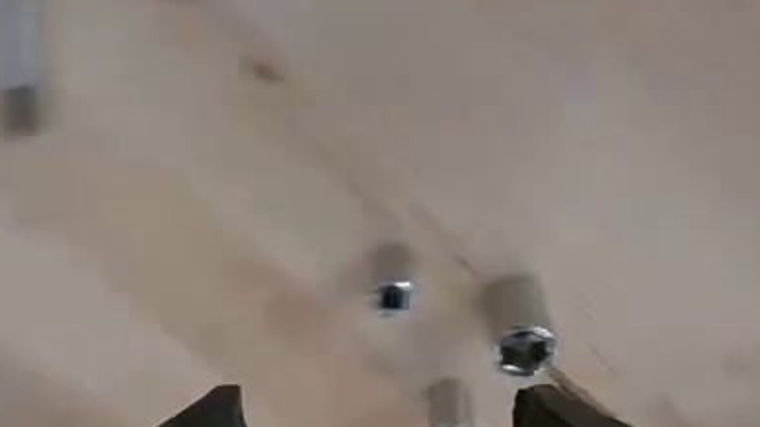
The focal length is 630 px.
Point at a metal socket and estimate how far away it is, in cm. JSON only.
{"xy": [390, 258], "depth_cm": 18.1}
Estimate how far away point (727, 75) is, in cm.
14.5
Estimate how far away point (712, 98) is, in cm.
14.8
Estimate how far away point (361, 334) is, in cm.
19.6
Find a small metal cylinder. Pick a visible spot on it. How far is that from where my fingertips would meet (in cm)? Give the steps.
Where the fingertips would meet: at (388, 409), depth ~ 10.9 cm
Small metal cylinder: at (521, 328), depth ~ 16.6 cm
Ahead = object depth - fingertip depth = 16.6 - 10.9 = 5.7 cm
Right of the fingertips ~ 4.0 cm
Down from the fingertips ~ -1.1 cm
Distance = sqrt(ahead**2 + right**2 + down**2) = sqrt(5.7**2 + 4.0**2 + (-1.1)**2) = 7.0 cm
